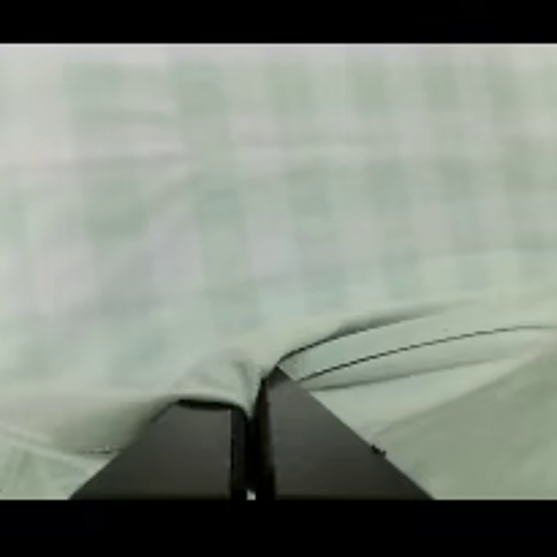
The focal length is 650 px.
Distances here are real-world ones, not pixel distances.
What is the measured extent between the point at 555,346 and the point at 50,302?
45.8cm

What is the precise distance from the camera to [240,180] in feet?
1.607

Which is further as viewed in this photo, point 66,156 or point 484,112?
point 484,112

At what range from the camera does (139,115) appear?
45.8 centimetres

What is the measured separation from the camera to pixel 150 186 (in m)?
0.456

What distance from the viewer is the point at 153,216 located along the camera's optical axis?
0.455 metres

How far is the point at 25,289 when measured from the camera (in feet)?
1.343

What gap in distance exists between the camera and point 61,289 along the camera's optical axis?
0.420 m

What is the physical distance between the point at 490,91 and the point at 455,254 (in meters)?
0.167

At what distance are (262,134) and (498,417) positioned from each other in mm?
324

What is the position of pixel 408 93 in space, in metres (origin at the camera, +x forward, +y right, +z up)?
(0.576, 0.114, 0.162)

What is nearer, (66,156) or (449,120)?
(66,156)

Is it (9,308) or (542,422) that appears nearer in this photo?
(9,308)

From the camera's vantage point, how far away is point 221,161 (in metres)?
0.485

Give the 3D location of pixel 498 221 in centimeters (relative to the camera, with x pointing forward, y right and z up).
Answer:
(60.9, 20.3, 5.3)

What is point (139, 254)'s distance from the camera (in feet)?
1.466

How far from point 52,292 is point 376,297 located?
0.254 m

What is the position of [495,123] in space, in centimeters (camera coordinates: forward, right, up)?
(62.1, 20.4, 14.6)

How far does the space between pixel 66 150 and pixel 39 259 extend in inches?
2.98

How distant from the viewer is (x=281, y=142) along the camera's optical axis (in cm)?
51.0

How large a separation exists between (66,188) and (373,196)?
248mm
